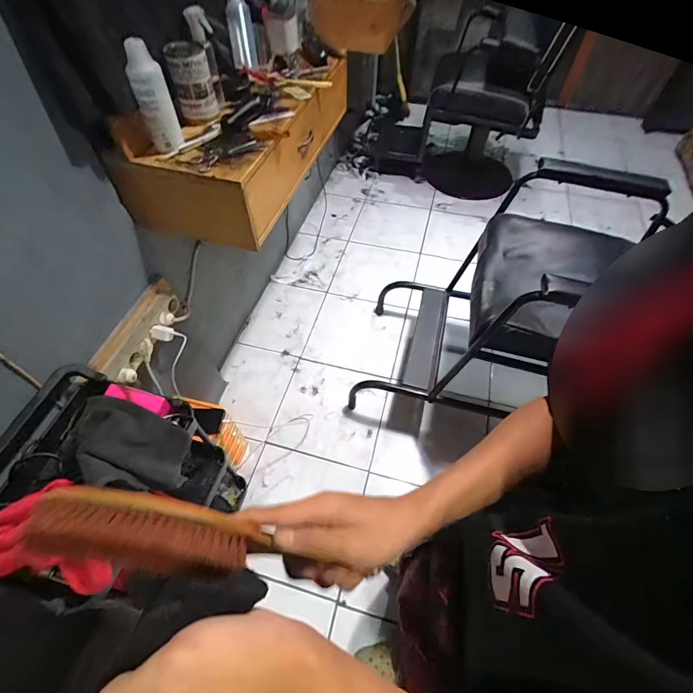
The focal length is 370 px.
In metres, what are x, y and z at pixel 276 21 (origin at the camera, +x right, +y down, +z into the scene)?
(-0.201, -0.935, 1.071)

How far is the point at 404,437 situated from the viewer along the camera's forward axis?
1.394 m

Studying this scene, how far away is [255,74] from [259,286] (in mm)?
898

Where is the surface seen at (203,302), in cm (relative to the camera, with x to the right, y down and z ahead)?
(-59.4, -18.1, 154.2)

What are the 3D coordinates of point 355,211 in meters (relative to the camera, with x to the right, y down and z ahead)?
(0.050, -0.747, 2.055)

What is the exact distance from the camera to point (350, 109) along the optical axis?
2.316 m

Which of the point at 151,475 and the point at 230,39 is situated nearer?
the point at 151,475

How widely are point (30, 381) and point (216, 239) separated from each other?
0.496 m

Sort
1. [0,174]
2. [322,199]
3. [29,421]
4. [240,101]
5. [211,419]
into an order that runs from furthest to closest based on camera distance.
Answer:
[322,199]
[211,419]
[240,101]
[29,421]
[0,174]

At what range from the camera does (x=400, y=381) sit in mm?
1487

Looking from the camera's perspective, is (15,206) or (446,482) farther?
(15,206)

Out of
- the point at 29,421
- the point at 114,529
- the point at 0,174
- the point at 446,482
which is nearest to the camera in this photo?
the point at 114,529

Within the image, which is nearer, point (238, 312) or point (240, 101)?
point (240, 101)

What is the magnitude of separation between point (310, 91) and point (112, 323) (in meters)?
0.782

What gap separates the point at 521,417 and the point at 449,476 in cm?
10.9

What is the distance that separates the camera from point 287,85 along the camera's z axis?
98.3 cm

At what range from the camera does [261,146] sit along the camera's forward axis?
31.67 inches

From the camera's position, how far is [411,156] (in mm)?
2158

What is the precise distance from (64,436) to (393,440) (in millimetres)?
991

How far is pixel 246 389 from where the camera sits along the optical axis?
1.535m

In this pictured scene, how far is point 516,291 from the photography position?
1.044m

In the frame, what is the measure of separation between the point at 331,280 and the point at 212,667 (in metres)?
1.735

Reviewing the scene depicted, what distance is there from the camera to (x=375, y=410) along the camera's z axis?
4.685 feet
